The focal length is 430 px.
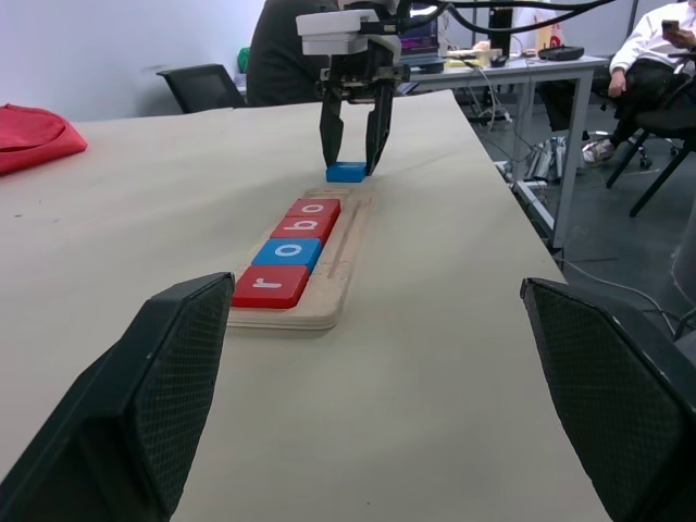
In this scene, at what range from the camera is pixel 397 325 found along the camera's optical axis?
0.597 feet

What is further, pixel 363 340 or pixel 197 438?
pixel 363 340

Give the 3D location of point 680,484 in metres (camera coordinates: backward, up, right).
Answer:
(-0.057, -0.030, 0.045)

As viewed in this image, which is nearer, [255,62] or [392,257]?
[392,257]

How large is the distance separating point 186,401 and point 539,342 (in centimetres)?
7.5

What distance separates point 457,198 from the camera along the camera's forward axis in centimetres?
30.4

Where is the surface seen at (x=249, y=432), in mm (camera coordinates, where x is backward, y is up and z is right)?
(-131, -52, -30)

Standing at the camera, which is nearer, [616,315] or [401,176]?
[616,315]

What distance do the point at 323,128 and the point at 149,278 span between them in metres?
0.20

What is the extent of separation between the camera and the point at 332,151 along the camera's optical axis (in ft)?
1.21

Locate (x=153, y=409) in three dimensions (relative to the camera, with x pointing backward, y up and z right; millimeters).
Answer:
(-62, -22, -28)

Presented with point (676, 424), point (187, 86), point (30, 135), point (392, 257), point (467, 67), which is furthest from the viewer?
point (467, 67)

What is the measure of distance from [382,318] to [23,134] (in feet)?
1.82

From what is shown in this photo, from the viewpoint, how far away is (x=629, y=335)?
0.218ft

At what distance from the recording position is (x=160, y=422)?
6.4 centimetres

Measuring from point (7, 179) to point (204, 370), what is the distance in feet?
1.73

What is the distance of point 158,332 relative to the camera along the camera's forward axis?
0.221ft

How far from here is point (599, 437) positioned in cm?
7.2

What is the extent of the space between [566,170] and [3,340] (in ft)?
5.02

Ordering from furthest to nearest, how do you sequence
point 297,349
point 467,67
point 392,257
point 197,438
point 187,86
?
point 467,67 → point 187,86 → point 392,257 → point 297,349 → point 197,438

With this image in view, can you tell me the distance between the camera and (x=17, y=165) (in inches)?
19.06

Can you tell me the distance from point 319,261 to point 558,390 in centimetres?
14.9

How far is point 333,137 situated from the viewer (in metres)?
0.37
